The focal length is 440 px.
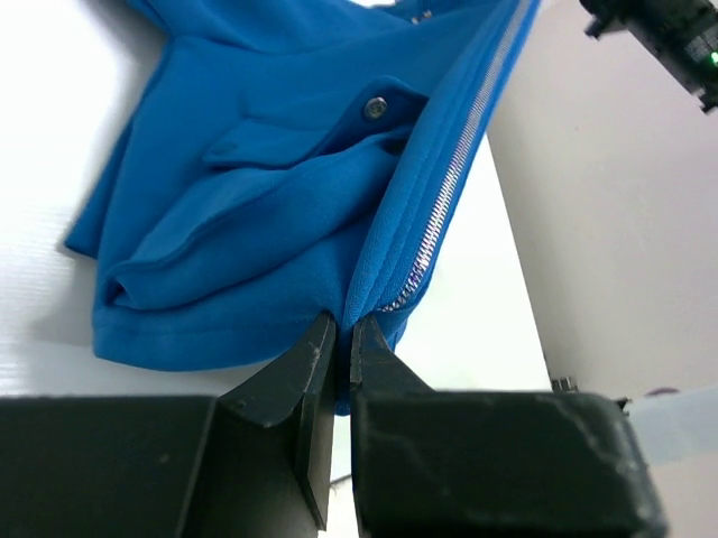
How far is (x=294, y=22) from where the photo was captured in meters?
0.360

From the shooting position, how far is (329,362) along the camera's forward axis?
109mm

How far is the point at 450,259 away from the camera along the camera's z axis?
58.6 centimetres

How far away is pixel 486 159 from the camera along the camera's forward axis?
0.773 metres

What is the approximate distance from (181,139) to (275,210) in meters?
0.183

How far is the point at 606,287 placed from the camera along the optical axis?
0.814 m

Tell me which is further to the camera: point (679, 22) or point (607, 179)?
point (607, 179)

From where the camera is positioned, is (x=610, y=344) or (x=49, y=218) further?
(x=610, y=344)

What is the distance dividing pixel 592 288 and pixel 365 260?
826mm

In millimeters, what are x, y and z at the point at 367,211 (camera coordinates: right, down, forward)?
(2, -24, 164)

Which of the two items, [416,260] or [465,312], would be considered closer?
[416,260]

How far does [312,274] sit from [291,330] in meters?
0.022

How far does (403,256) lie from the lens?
13.8 cm

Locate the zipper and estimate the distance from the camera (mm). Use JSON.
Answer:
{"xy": [449, 191], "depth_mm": 150}

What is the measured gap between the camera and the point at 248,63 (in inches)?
13.48

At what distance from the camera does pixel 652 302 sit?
760 mm

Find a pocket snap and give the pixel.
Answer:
(375, 108)

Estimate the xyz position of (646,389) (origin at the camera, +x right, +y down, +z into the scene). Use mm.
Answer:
(500, 201, 761)

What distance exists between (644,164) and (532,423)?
3.000ft
